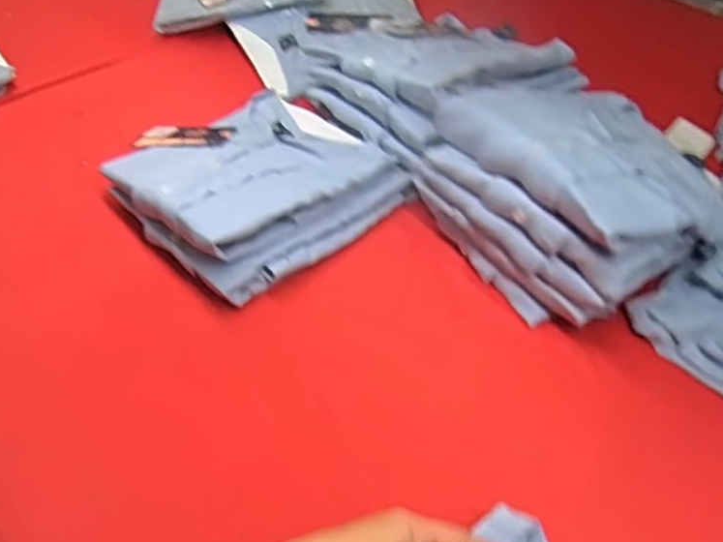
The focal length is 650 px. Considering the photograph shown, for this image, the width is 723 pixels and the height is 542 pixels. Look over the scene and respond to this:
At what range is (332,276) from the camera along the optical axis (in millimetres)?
672

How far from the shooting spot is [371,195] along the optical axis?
2.331 feet

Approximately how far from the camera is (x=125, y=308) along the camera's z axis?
2.143ft

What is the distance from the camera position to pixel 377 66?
71.7cm

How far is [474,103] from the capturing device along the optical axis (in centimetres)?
64.5

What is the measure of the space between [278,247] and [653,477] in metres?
0.372

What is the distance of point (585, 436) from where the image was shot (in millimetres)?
619

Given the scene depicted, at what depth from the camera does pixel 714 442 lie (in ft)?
1.941

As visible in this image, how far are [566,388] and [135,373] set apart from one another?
1.345ft

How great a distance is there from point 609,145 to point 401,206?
20.9 centimetres

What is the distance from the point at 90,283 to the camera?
659 millimetres

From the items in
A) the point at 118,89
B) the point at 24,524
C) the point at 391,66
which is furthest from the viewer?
the point at 118,89

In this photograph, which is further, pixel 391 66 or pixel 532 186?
pixel 391 66

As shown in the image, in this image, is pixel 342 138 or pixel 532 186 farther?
pixel 342 138

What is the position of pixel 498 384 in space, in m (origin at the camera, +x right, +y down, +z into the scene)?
(0.125, 0.107, 0.654)

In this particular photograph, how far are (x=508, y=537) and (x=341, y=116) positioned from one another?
48.9 centimetres

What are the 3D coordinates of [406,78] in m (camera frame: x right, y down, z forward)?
(0.044, -0.200, 0.693)

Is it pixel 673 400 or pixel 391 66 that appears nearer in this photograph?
pixel 673 400

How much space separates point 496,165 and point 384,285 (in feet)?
0.526

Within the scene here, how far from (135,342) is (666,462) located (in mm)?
485

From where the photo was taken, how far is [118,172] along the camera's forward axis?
26.00 inches

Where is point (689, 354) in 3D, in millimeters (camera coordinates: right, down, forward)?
(278, 72, 628)

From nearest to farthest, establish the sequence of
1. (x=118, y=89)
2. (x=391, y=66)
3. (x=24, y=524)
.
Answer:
(x=24, y=524) → (x=391, y=66) → (x=118, y=89)
